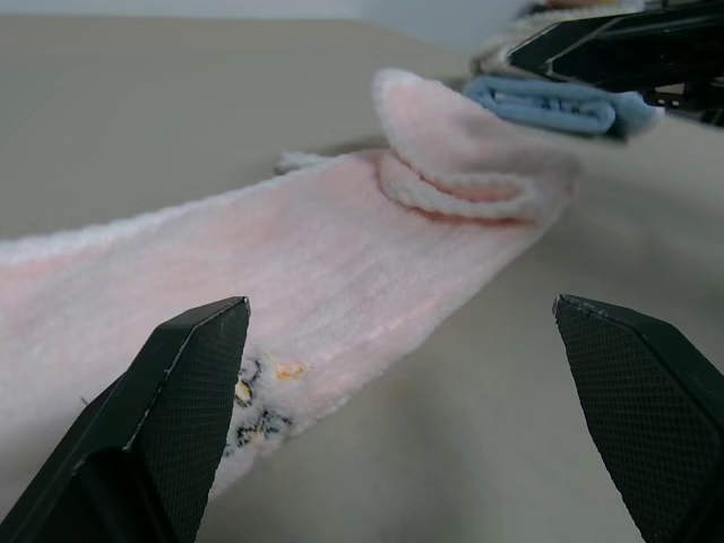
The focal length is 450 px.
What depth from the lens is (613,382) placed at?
0.262 feet

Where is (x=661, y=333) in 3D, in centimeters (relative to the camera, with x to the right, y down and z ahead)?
(5.0, 1.0, 7.4)

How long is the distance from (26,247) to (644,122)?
496 mm

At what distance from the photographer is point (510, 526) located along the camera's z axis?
0.12 meters

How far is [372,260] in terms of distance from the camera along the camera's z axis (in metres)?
0.20

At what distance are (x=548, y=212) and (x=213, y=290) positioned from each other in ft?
0.61

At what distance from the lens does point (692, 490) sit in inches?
2.38

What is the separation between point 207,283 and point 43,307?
0.05 meters

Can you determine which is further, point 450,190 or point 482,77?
point 482,77

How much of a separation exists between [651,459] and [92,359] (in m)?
0.14

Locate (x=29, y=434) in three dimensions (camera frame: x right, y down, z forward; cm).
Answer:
(-8.9, 4.4, 11.9)

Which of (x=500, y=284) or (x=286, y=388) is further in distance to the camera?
(x=500, y=284)

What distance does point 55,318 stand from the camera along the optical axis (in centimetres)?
14.3

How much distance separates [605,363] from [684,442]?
0.072 ft

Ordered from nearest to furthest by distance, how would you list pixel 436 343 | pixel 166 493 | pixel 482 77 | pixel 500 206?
pixel 166 493 → pixel 436 343 → pixel 500 206 → pixel 482 77

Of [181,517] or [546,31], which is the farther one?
[546,31]

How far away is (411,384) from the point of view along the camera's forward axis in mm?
155

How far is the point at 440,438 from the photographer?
0.14 m

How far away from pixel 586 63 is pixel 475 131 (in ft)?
0.31

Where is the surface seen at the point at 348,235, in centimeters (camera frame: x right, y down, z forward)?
(-0.6, -1.7, 21.1)

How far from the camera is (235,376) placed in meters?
0.10

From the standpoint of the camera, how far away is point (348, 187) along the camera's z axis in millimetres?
244

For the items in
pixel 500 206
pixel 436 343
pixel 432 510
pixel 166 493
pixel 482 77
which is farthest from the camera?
pixel 482 77
